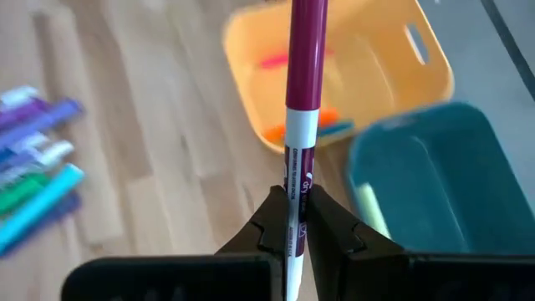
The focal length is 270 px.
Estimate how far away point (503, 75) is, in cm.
37.1
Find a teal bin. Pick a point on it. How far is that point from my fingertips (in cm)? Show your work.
Where the fingertips would meet: at (298, 197), depth: about 10.9 cm
Teal bin: at (435, 191), depth: about 31.5 cm
Forward = object depth - fingertip depth = 31.5 - 10.9 = 20.6 cm
Right of the fingertips: about 18.1 cm
Down from the fingertips: about 2.9 cm
Total distance = sqrt(forward^2 + right^2 + down^2) = sqrt(20.6^2 + 18.1^2 + 2.9^2) = 27.6 cm
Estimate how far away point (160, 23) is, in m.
0.331
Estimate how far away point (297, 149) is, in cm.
9.5
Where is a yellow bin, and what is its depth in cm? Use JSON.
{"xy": [385, 79], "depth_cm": 33.6}
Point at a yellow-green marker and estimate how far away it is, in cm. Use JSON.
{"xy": [27, 187], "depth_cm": 26.3}
